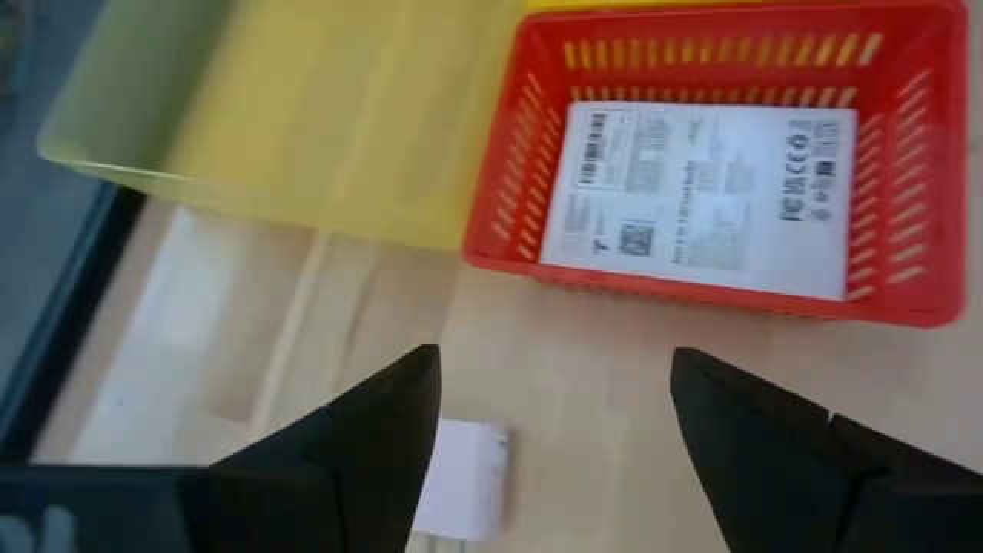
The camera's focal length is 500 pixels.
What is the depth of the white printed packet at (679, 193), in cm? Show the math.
Real span ≈ 11.4 cm
Edge pixels: (555, 185), (848, 205)
Apparent span = sqrt((848 - 555)^2 + (205 - 185)^2) = 294 px
Depth = focal length * real span / apparent span = 500 * 11.4 / 294 = 19.4 cm
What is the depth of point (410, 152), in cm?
27.5
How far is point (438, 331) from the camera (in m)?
0.238
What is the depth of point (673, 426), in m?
0.197
